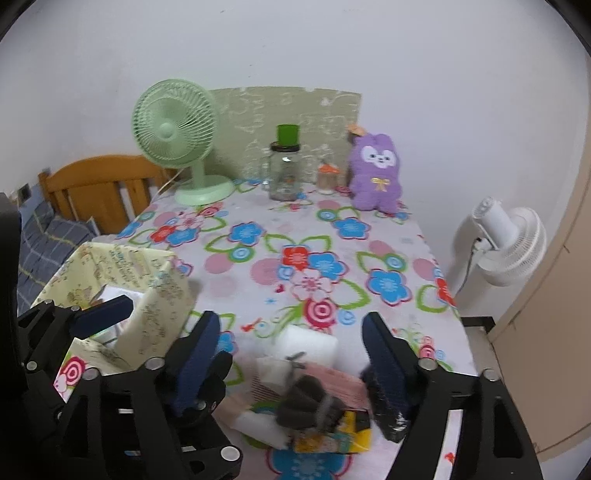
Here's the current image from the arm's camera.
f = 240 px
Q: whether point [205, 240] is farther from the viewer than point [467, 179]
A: no
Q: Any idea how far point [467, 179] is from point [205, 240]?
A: The distance is about 79.0 cm.
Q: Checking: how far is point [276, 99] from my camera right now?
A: About 57.4 cm from the camera.
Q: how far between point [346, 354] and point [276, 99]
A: Just about 61.8 cm.
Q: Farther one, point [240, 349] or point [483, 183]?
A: I think point [483, 183].
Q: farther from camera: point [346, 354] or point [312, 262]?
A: It's point [312, 262].
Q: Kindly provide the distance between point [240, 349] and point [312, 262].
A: 19.5 cm
